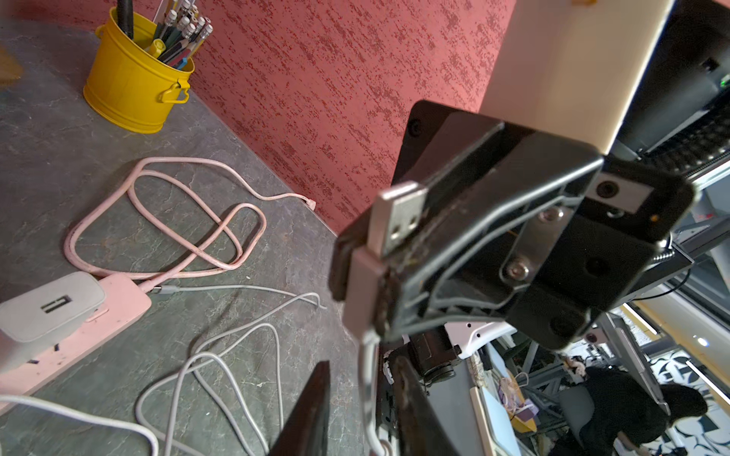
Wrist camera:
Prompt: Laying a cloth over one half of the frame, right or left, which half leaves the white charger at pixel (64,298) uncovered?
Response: Right.

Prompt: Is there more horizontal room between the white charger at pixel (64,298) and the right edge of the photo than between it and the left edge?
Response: Yes.

